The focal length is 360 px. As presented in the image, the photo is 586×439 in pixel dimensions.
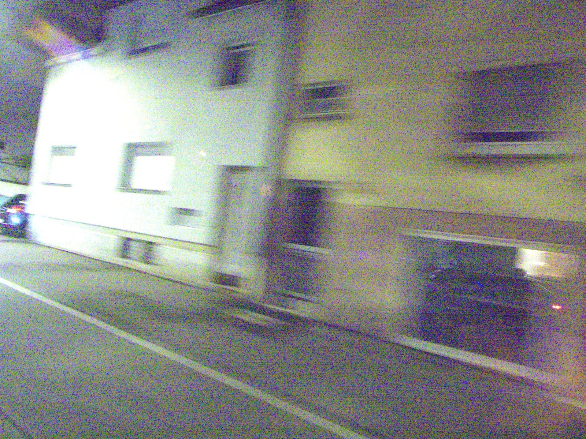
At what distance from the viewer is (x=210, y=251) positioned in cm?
737

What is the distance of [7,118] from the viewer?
755 inches

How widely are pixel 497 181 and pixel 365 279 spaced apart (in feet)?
7.45

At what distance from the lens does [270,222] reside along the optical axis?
6642 mm

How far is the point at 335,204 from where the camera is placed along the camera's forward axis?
5.98 metres

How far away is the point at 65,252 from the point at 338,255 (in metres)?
7.88

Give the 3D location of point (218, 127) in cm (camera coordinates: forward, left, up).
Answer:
(752, 154, 181)

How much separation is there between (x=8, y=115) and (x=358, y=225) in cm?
2149

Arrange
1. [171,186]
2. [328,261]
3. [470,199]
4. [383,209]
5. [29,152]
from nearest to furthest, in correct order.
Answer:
[470,199], [383,209], [328,261], [171,186], [29,152]

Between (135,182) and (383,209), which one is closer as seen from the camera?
(383,209)

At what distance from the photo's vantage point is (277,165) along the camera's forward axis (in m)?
6.75

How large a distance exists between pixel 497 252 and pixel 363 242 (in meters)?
1.84

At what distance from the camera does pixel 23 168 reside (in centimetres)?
1750

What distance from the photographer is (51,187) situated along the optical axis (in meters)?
10.8

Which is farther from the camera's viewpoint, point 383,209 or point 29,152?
point 29,152

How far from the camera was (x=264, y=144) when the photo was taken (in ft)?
22.3

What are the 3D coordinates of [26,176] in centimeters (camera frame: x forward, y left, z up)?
(2004, 1459, 226)

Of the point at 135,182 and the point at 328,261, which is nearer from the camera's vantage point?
the point at 328,261

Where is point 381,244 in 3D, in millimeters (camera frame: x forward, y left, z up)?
(5504, -1356, -370)

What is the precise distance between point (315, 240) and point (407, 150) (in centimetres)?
214

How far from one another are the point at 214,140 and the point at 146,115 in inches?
97.3

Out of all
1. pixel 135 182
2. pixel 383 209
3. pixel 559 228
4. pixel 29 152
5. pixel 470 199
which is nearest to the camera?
pixel 559 228

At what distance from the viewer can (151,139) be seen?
8.58 metres
